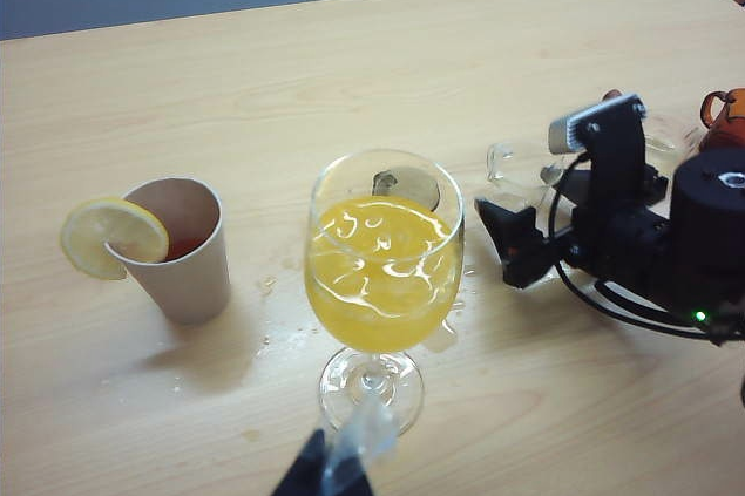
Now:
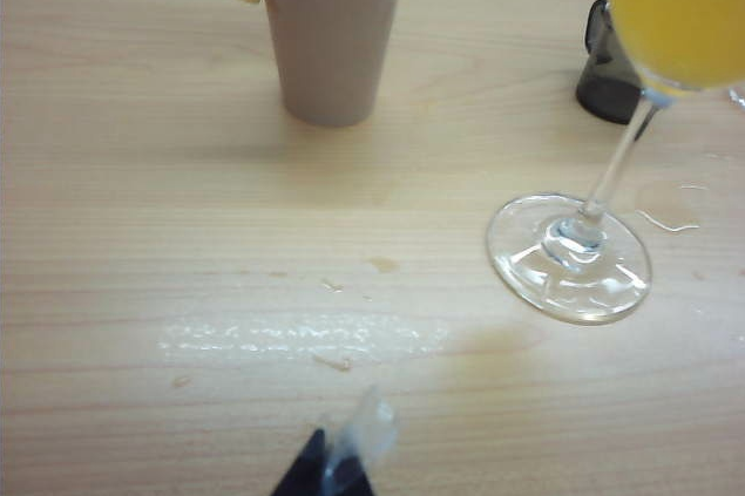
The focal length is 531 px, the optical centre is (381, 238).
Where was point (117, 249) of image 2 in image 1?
[70, 474]
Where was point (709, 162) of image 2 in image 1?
[466, 281]
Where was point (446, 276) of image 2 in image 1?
[293, 431]
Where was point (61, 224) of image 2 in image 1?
[27, 465]
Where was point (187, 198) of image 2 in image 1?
[108, 419]
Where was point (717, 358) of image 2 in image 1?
[461, 444]
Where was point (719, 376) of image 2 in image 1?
[462, 457]
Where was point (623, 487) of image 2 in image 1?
out of view
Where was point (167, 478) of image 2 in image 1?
out of view
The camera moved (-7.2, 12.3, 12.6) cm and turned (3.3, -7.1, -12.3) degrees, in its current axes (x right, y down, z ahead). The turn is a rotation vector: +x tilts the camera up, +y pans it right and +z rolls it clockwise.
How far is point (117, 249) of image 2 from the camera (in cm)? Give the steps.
In image 1: (70, 474)
Lens distortion: small
Corrected for the turn = (70, 474) rotated by (-3.3, 7.1, 12.3) degrees = (103, 432)
Parallax in y = 432 - 249 = 183 px
Pixels from centre = 432 - 238 = 194 px
Depth = (focal length · move down - pixels from centre · move ahead) / parallax = (531 · 12.3 - 194 · 12.6) / 183 = (6531.3 - 2444.4) / 183 = 4086.9 / 183 = 22.3 cm
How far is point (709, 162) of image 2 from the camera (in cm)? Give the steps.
In image 1: (466, 281)
Lens distortion: small
Corrected for the turn = (466, 281) rotated by (-3.3, 7.1, 12.3) degrees = (521, 338)
Parallax in x = 521 - 709 = -188 px
Pixels from centre = 521 - 381 = 140 px
Depth = (focal length · move right - pixels from centre · move ahead) / parallax = (531 · (-7.2) - 140 · 12.6) / (-188) = (-3823.2 - 1764) / (-188) = -5587.2 / (-188) = 29.7 cm
